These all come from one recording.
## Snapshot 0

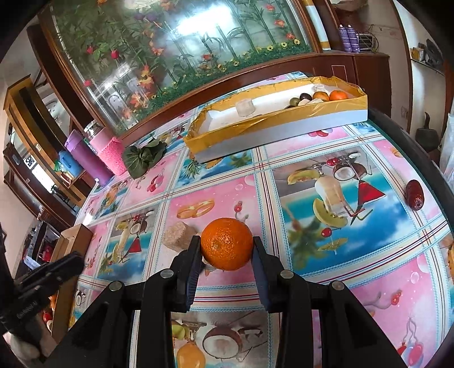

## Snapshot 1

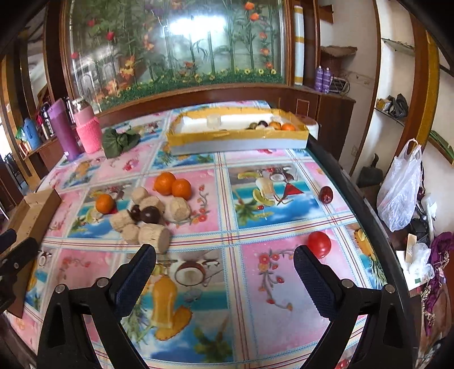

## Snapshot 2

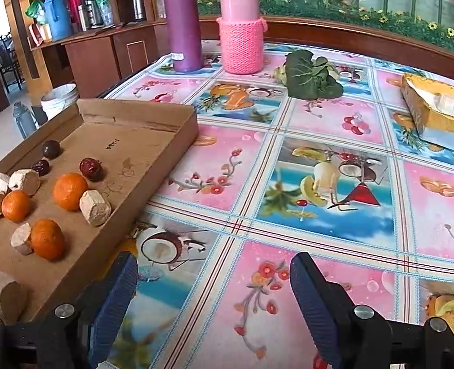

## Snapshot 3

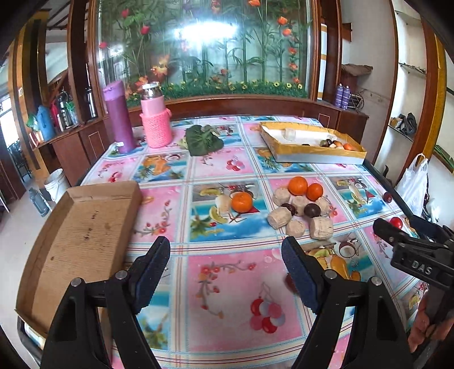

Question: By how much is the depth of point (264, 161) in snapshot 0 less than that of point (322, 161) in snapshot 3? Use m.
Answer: 0.165 meters

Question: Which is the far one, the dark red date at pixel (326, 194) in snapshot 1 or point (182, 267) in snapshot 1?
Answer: the dark red date at pixel (326, 194) in snapshot 1

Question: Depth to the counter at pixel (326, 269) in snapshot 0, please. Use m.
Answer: 0.108 meters

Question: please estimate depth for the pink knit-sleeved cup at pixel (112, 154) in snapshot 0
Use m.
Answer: 0.411 meters

